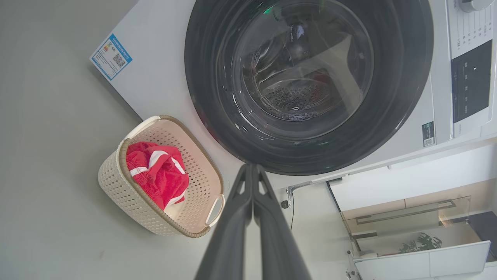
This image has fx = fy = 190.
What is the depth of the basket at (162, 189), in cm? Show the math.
Physical size ≈ 23.3 cm
Opposite edges: (134, 219), (202, 147)
Size in the image = √((202 − 134)² + (219 − 147)²) = 99 px
Distance = focal length × physical size / size in the image = 190 × 23.3 / 99 = 44.7 cm
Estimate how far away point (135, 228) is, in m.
0.45
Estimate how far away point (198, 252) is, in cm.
58.0
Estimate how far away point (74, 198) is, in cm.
36.1
